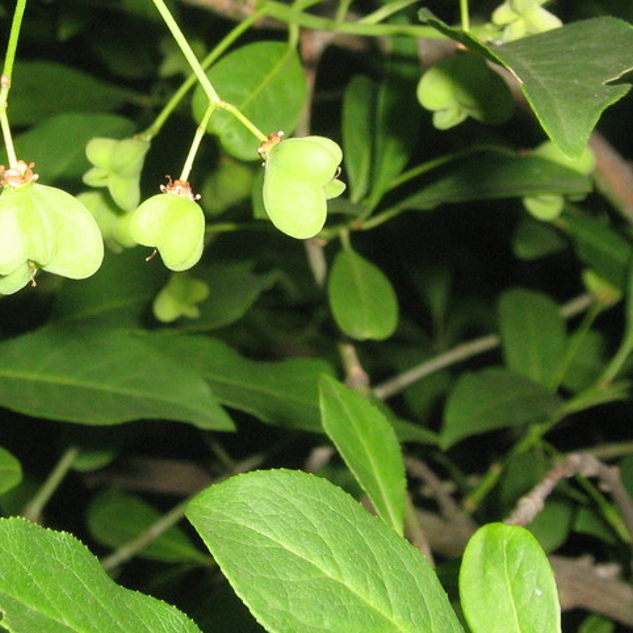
the glossy green leaf at [34, 587] ↔ the lobed green fruit at [301, 184] distance (cm):
5
the glossy green leaf at [34, 587] camera range (cm):
15
foreground pick, pixel [280, 61] vs the lobed green fruit at [301, 184]:
lobed green fruit at [301, 184]
depth reading for pixel [355, 592] (cm):
16
pixel [456, 92] rearward offset from pixel [549, 76] (cm):
6
range pixel [456, 92] to pixel [355, 592] (cm):
9
real distance pixel [549, 76] to pixel [280, 61] (cm):
7
